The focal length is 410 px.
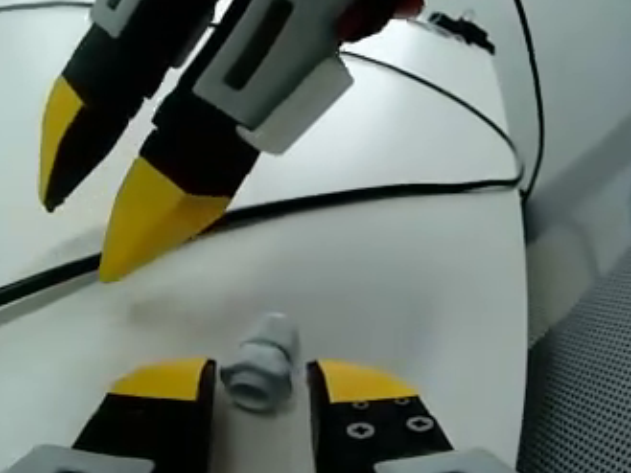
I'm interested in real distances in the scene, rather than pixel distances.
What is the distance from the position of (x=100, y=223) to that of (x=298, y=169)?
128mm

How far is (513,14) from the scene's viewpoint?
6.158ft

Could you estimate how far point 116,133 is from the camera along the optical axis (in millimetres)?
126

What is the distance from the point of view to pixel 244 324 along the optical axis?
0.15 m

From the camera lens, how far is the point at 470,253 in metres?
0.24

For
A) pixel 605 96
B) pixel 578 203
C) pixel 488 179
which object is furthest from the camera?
pixel 605 96

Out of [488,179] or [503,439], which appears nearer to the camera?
[503,439]

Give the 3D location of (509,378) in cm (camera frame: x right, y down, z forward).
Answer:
(9.6, 7.2, 17.5)

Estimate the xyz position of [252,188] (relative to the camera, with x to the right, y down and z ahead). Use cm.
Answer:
(-3.4, -2.6, 21.9)

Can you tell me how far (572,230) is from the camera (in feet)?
0.95

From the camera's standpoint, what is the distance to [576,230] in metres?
0.29

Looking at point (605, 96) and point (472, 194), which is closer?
point (472, 194)

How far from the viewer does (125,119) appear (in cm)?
12.3

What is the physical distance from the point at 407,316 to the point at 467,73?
29.28 inches

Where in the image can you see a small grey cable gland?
[257, 368]

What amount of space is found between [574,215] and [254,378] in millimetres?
303

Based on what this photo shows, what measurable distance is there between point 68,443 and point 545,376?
0.23 metres

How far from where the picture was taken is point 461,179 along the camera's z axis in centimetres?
32.8
